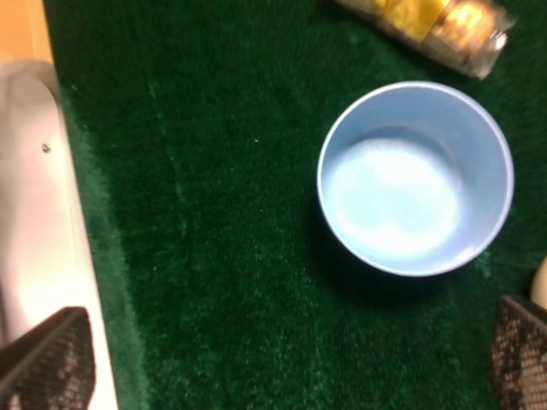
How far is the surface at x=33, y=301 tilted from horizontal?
~2°.

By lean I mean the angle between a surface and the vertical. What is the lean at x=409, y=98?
~16°.

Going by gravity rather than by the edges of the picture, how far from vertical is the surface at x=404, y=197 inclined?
~89°.

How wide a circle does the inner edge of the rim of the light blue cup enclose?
~4.3 inches.

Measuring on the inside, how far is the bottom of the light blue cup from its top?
~2.1 inches.

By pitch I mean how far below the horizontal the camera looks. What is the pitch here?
~87°.

